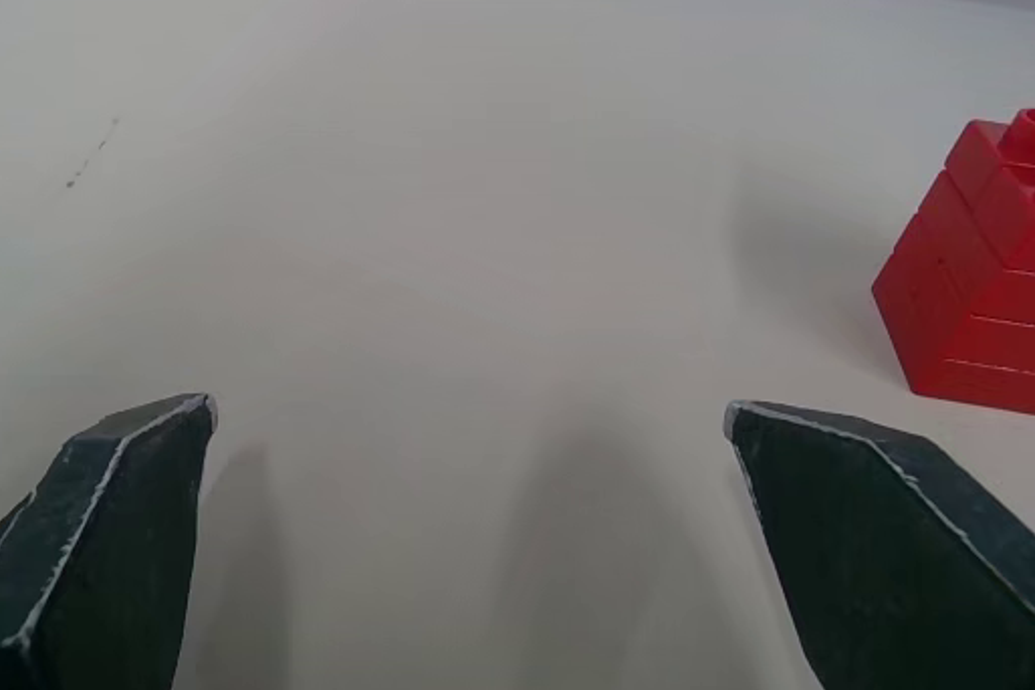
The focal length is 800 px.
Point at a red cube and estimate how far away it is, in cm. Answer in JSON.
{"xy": [989, 293], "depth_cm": 12.6}
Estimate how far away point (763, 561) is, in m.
0.110
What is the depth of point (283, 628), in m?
0.100
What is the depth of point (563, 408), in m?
0.130
